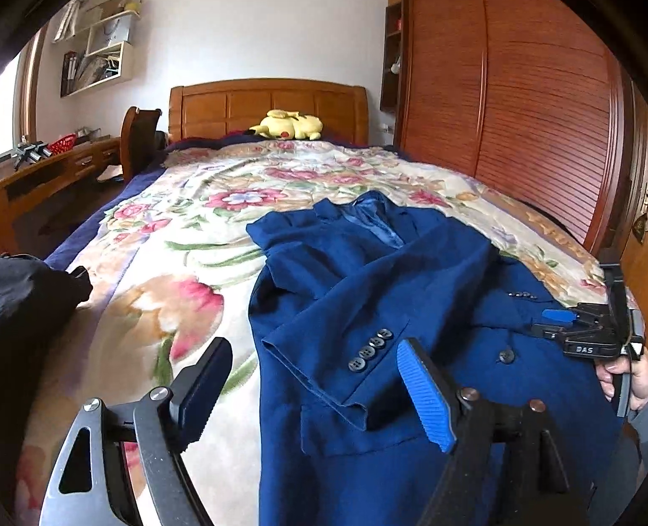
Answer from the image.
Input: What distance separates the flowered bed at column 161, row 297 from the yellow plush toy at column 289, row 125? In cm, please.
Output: My estimate is 146.7 centimeters.
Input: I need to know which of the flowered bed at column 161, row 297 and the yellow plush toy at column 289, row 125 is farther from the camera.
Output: Farther: the yellow plush toy
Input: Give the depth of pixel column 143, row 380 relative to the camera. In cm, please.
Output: Close to 17.4 centimeters.
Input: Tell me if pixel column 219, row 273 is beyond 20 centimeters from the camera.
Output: Yes.
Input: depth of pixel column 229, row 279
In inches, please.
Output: Maybe 12.5 inches.
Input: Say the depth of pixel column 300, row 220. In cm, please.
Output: Estimated at 46.5 centimeters.
